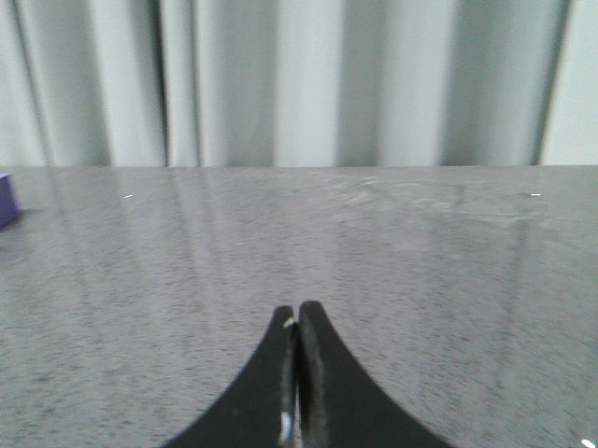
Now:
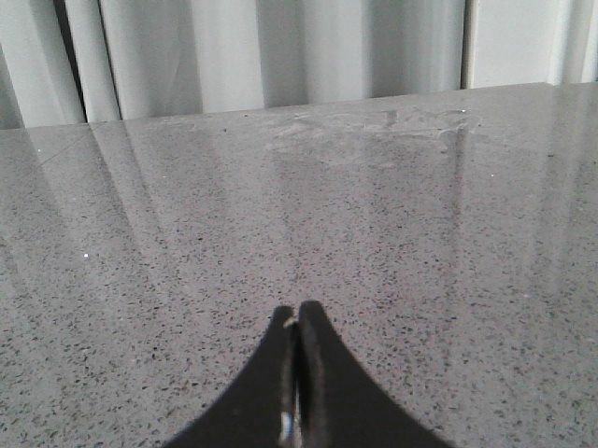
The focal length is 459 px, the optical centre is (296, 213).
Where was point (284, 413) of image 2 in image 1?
on the gripper
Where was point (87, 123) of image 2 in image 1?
[169, 167]
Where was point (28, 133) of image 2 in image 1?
[118, 173]
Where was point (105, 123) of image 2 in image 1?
[185, 169]
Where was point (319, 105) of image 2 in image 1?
[387, 170]
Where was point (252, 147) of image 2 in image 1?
[321, 215]
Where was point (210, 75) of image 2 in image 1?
[286, 132]
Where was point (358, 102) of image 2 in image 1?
[427, 169]
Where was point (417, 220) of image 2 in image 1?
[480, 335]
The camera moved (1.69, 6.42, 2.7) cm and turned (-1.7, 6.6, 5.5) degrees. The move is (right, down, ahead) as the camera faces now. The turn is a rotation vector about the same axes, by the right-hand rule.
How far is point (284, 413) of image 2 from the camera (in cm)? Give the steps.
In image 1: it moves with the camera, so can't triangulate
Estimated depth ≈ 6.9 cm
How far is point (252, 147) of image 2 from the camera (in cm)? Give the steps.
In image 1: (321, 215)
Lens distortion: small
Without the rotation = (321, 215) rotated by (1.7, -6.6, -5.5) degrees = (268, 202)
Disparity in y = 202 - 147 = 55 px
Pixels from centre = 202 - 213 = -11 px
Depth = (focal length * move down - pixels from centre * move ahead) / disparity = (459 * 6.42 - (-11) * 2.7) / 55 = (2946.78 - (-29.7)) / 55 = 2976.48 / 55 = 54.1 cm
